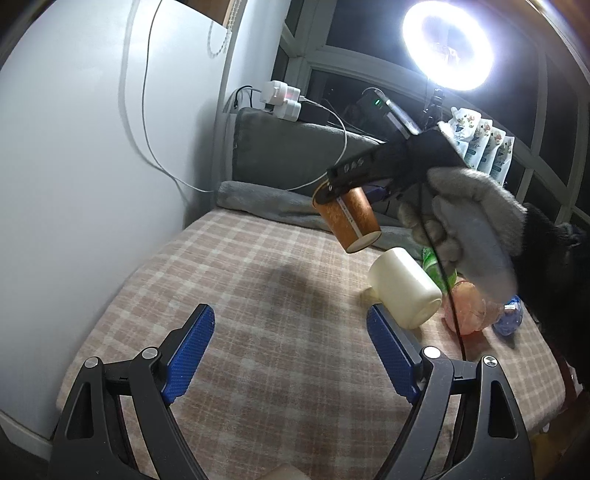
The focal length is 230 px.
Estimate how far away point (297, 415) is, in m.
0.15
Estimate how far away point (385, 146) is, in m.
0.18
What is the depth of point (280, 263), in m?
0.34
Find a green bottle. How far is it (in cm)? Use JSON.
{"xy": [429, 259], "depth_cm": 35.2}
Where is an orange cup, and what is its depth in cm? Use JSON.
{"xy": [349, 215], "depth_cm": 26.9}
